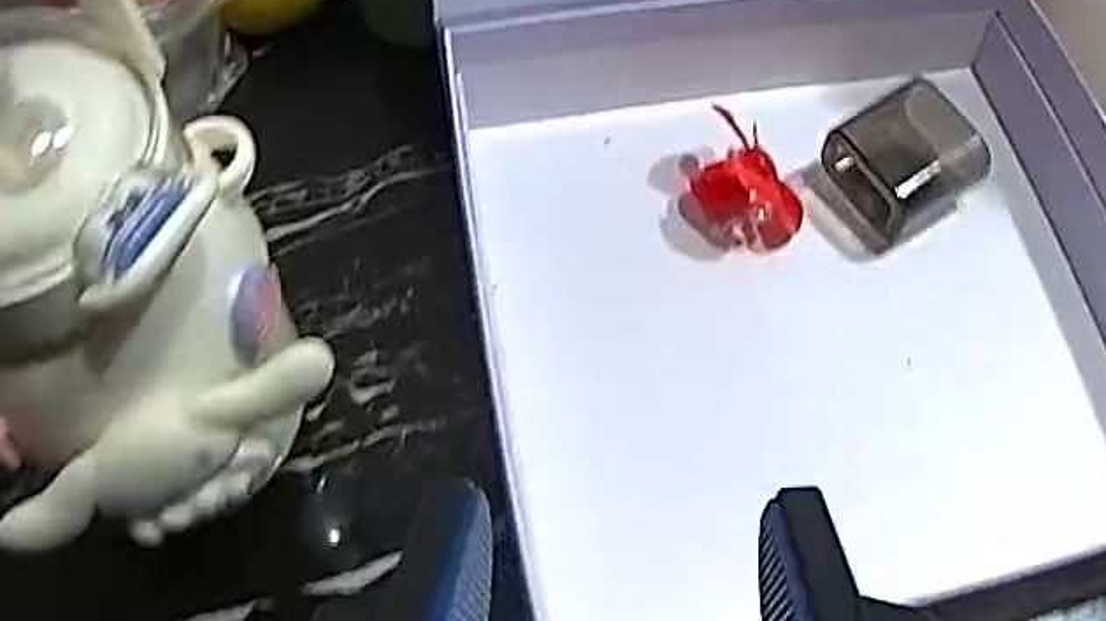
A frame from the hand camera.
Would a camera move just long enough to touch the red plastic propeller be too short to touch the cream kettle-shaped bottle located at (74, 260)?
no
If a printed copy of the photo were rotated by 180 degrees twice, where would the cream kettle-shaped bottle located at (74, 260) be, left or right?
left
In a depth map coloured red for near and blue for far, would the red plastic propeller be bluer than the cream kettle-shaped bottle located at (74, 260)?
yes
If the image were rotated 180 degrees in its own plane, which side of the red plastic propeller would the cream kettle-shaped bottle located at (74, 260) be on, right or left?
right
